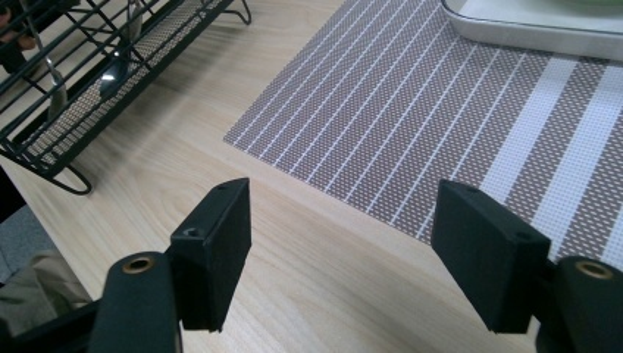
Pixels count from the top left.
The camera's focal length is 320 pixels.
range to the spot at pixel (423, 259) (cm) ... 13.1
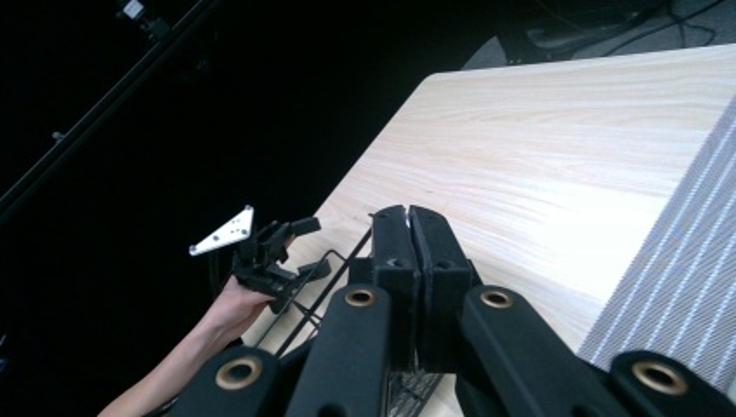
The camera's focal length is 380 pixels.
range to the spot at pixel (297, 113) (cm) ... 123.1
